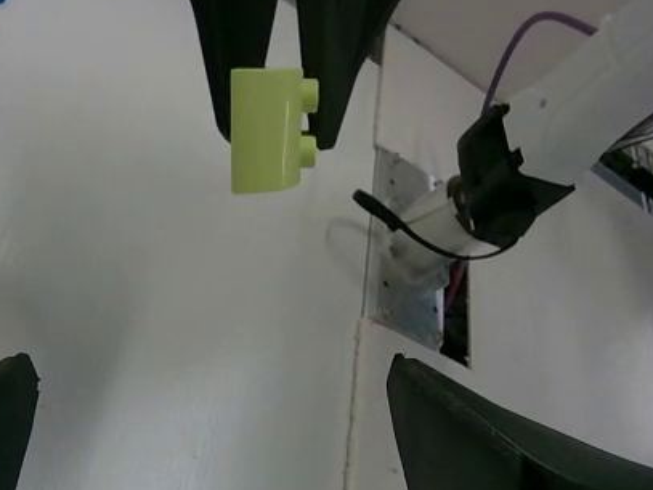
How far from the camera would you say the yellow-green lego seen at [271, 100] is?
163 mm
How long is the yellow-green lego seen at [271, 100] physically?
31 mm
